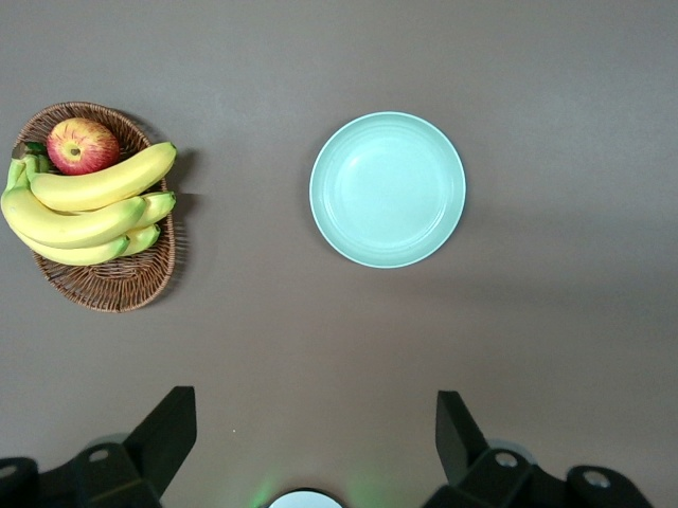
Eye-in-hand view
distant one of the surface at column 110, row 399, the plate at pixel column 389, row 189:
the surface at column 110, row 399
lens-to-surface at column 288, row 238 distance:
22.6 inches
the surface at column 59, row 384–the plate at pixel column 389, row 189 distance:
23.6 inches
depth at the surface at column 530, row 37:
19.7 inches
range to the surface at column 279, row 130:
21.2 inches
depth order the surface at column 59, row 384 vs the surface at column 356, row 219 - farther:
the surface at column 59, row 384
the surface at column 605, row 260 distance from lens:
22.3 inches
